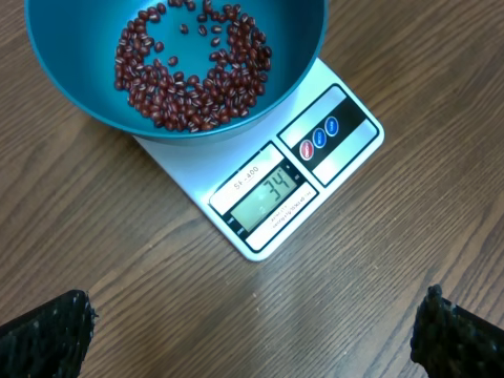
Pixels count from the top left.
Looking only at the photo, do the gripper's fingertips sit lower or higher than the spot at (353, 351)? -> Higher.
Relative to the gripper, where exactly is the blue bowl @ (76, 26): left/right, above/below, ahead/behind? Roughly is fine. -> Left: 12cm, up: 7cm, forward: 17cm.
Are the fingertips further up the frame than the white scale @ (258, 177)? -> No.
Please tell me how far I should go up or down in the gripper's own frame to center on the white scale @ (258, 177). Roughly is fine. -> Down: 3cm.
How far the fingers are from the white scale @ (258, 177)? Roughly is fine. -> 17cm.
